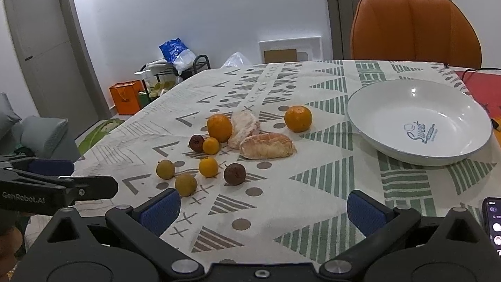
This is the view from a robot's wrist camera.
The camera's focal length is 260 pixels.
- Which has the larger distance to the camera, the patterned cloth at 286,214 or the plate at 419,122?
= plate
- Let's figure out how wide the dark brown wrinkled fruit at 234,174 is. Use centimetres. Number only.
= 2.6
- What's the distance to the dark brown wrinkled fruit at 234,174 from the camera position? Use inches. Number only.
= 11.6
